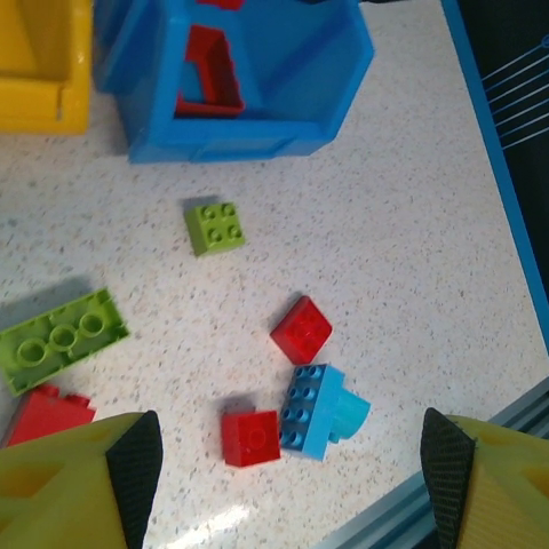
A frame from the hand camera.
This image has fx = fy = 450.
In photo terms, if a rope tied to the green lego at [40, 348] is pulled rightwards, does the green lego at [40, 348] move away from the centre or toward the centre?
toward the centre
A card covers exactly one half of the image, right or left. Which half must it be if the part of the yellow container at [25, 80] is hidden?
left
In the camera image, with column numbers increasing rightward, does the green lego at [40, 348] have a smaller or larger column number than the gripper?
smaller
